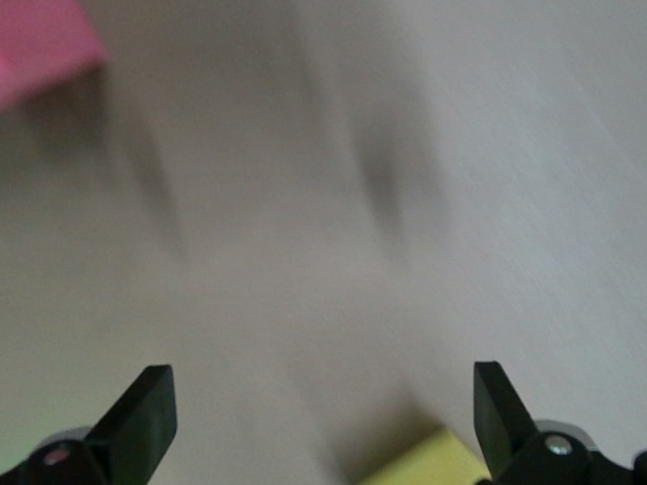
Q: A curtain drawn sideways across the camera's view hides the yellow block at (439,468) sooner than the pink block at (16,34). Was it drawn from the right or left?
[A] right
[B] left
A: A
Q: Suppose a sound pulse were emitted from the camera. Which would it hit later, the yellow block at (439,468) or the pink block at (16,34)?
[A] the pink block
[B] the yellow block
A: B
Q: Starting from the centre of the picture, which direction leads away from the yellow block at (439,468), left or right?
[A] right
[B] left
A: B
Q: Would shifting the gripper slightly rightward, as seen by the camera, bring it nearer to the pink block at (16,34)?
[A] no
[B] yes
A: A
Q: If this were one lens of a stereo pair, which would show the larger disparity between left and right images: the yellow block at (439,468) or the pink block at (16,34)?
[A] the yellow block
[B] the pink block
A: B
Q: If the image is covered over from the bottom upward, is the pink block at (16,34) hidden before the yellow block at (439,468)?
[A] yes
[B] no
A: B
